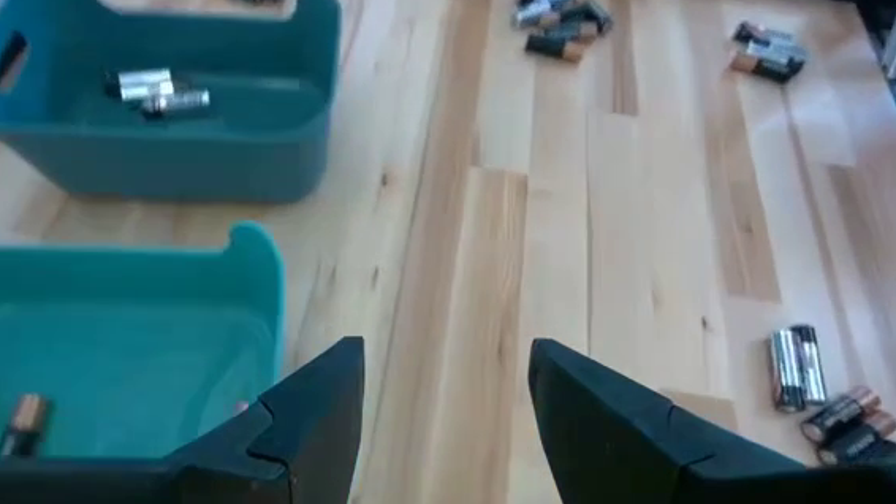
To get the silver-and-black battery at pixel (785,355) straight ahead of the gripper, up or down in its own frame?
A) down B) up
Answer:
A)
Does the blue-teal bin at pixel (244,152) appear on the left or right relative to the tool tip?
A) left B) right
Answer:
A)
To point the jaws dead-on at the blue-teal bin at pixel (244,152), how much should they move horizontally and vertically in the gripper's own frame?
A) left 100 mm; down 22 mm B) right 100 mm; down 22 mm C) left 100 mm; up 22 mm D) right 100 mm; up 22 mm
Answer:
C)
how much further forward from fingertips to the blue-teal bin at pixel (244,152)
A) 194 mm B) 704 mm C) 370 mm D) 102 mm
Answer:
A)
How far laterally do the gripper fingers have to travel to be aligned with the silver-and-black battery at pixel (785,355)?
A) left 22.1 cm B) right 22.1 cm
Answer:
B)
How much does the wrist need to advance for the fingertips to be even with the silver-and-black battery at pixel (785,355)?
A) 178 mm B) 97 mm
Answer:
A)
